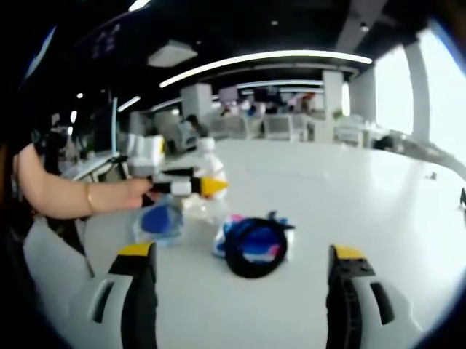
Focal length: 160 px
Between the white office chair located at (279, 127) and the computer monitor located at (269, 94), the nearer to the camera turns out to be the white office chair.
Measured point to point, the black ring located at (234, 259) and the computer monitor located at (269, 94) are 343.7 cm apart.
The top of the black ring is 3.5 cm above the table.
